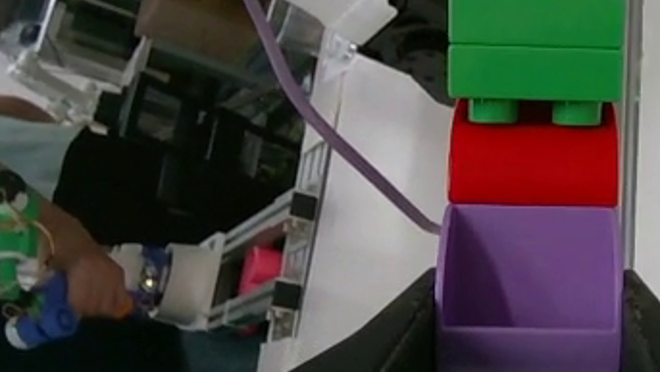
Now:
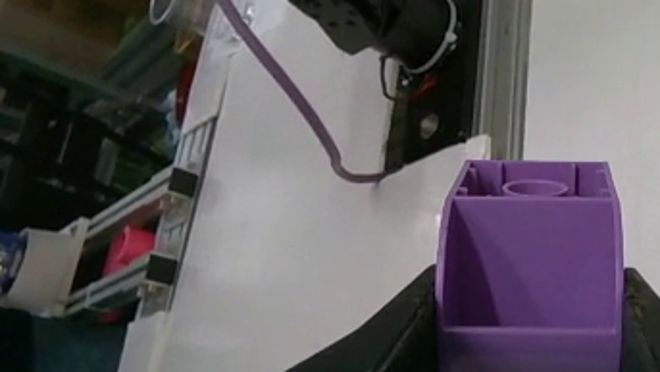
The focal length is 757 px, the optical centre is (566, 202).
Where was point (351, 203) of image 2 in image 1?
hidden
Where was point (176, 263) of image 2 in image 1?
[299, 288]
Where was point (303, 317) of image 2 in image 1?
hidden
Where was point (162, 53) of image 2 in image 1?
hidden
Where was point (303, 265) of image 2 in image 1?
hidden
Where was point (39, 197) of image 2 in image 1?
[193, 190]
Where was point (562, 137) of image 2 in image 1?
out of view
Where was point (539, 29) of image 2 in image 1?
[650, 72]
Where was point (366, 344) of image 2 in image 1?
on the gripper
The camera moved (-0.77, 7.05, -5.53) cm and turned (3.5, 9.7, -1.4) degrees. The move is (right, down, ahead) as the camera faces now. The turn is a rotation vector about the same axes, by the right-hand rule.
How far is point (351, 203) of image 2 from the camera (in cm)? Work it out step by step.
In image 1: hidden, so can't triangulate
Depth by eye ≈ 62.9 cm
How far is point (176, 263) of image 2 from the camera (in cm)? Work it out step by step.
In image 1: (299, 288)
Lens distortion: small
Corrected for the turn = (299, 288) rotated by (-3.5, -9.7, 1.4) degrees = (138, 335)
Parallax in y = 335 - 263 = 72 px
Pixels from centre = 335 - 202 = 133 px
Depth = (focal length · move down - pixels from centre · move ahead) / parallax = (757 · 7.05 - 133 · (-5.53)) / 72 = (5336.85 - (-735.49)) / 72 = 6072.34 / 72 = 84.3 cm
